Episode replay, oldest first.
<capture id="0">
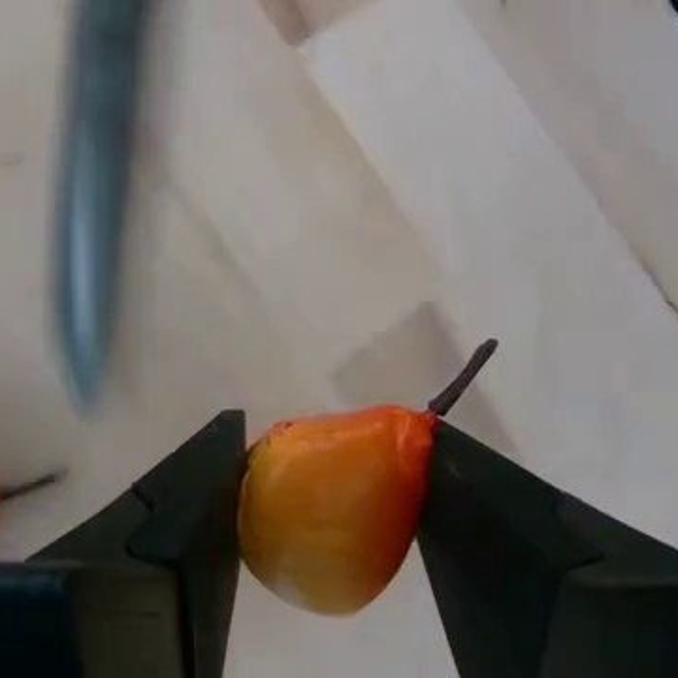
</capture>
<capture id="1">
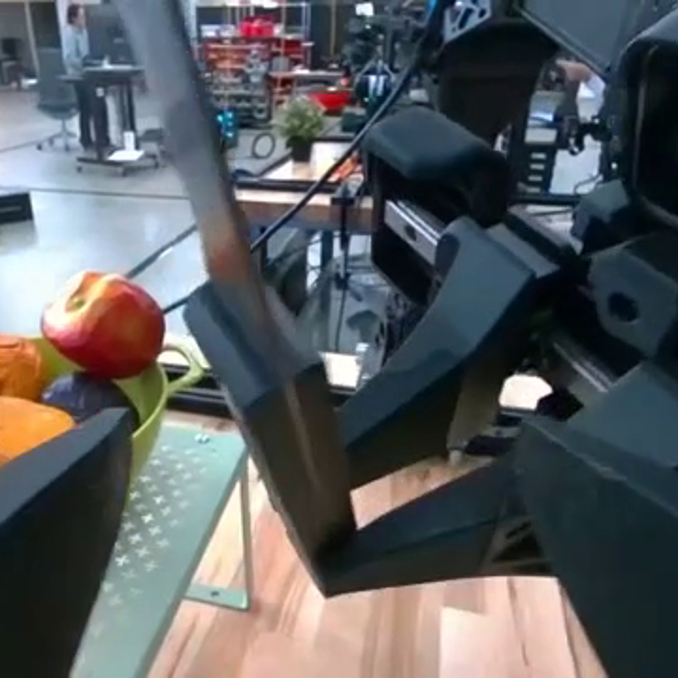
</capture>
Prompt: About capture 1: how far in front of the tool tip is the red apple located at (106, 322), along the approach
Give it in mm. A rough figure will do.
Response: About 218 millimeters.

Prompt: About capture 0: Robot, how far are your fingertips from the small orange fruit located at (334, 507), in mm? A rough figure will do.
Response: About 21 millimeters.

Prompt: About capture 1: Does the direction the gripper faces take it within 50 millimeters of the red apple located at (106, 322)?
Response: Nope.

